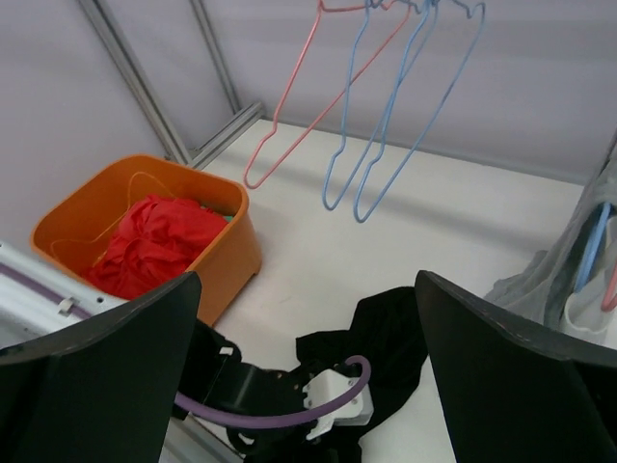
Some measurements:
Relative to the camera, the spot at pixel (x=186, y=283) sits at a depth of 5 inches.
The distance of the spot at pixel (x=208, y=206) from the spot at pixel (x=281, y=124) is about 16 inches.
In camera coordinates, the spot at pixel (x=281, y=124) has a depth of 42 inches.
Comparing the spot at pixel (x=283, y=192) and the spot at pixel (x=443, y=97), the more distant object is the spot at pixel (x=283, y=192).
